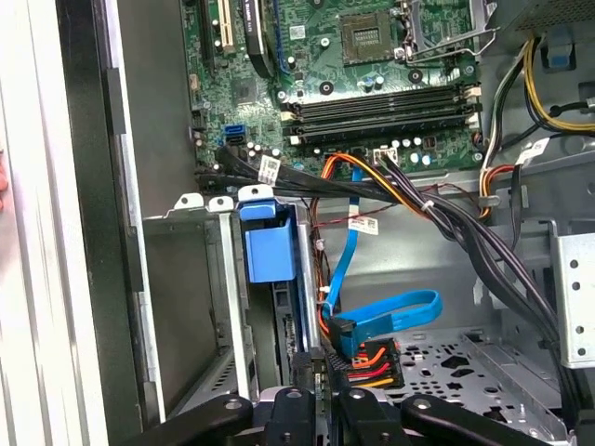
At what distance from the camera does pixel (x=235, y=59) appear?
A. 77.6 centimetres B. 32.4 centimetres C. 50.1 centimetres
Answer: B.
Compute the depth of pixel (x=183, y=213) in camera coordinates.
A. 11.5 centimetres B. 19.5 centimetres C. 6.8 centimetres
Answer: B.
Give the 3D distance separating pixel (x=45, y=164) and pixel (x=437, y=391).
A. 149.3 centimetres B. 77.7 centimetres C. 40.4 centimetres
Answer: C.
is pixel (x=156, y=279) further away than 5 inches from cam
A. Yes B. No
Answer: A.
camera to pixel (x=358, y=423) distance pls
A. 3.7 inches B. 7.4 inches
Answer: A.
